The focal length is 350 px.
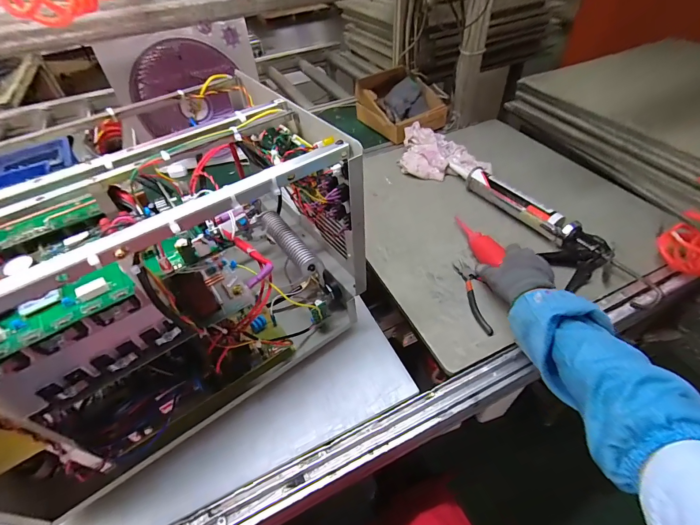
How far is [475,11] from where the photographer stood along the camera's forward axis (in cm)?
80.6

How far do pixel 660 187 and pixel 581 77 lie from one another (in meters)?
0.698

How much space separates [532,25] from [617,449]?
1658mm

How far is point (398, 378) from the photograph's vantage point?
0.507 m

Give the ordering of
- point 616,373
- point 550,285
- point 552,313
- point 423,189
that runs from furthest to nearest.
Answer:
point 423,189 > point 550,285 > point 552,313 > point 616,373

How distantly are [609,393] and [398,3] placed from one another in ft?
3.831

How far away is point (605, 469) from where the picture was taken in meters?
0.330

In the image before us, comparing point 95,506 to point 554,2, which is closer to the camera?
point 95,506

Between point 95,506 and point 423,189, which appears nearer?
point 95,506

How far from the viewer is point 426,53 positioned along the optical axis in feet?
3.890

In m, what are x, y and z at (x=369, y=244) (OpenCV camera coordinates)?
(0.041, -0.038, 0.713)

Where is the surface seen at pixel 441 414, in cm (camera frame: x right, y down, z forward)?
(12.5, 20.7, 47.1)

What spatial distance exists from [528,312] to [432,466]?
0.901 metres

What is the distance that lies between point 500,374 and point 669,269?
37.9 centimetres

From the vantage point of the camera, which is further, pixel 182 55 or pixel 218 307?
pixel 182 55

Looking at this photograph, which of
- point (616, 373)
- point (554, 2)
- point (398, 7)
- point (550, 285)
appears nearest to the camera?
point (616, 373)

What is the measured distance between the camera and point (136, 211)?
1.180 ft

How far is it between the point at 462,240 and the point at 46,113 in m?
1.612

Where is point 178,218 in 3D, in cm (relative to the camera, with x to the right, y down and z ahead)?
(-14.7, -3.8, 29.7)

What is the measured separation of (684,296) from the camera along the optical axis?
2.042ft

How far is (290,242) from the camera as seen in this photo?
0.497 meters

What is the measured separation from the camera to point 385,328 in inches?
34.17

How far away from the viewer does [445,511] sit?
57.4 centimetres
